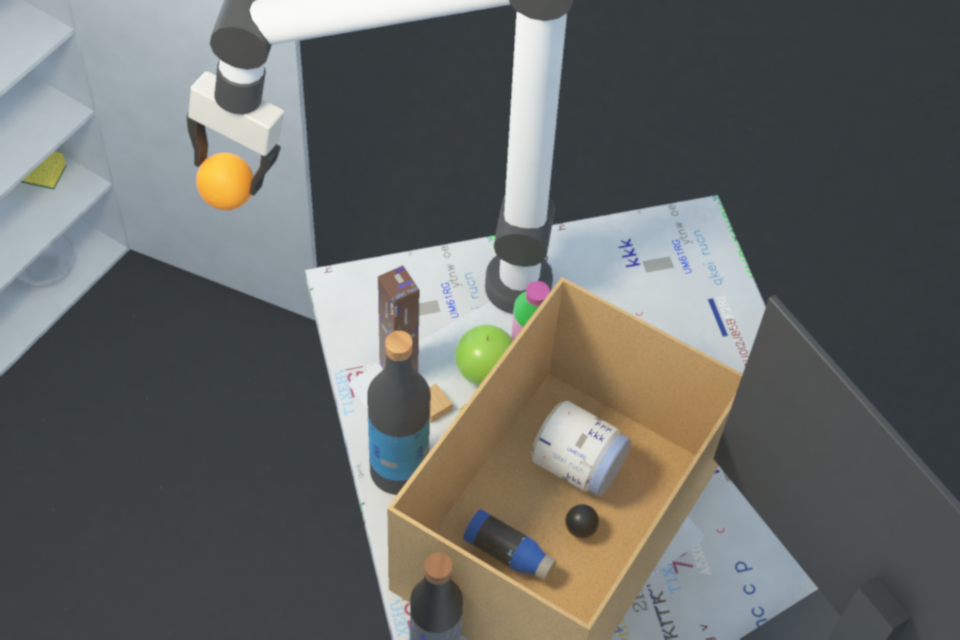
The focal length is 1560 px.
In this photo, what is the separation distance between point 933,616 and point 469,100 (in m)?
2.208

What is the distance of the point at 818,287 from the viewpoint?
3327mm

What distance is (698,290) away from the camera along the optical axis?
218.1 centimetres

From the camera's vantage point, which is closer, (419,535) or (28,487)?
(419,535)

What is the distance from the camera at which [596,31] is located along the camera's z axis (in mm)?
3718

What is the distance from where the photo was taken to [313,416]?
3.099 m

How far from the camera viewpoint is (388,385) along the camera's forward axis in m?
1.804

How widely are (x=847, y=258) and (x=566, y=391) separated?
148.3cm

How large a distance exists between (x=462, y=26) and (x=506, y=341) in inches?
71.84

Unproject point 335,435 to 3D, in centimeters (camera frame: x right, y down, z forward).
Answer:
(-28.5, 22.8, 307.7)

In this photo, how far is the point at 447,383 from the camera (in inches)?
81.83

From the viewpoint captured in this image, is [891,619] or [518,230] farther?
[518,230]

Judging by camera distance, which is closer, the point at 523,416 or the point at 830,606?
the point at 830,606

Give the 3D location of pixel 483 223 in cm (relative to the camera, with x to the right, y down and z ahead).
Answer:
(0.8, -21.0, 338.4)

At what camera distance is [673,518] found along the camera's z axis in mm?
1854

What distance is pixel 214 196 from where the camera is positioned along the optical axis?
6.701ft

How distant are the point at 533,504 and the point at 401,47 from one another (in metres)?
1.912
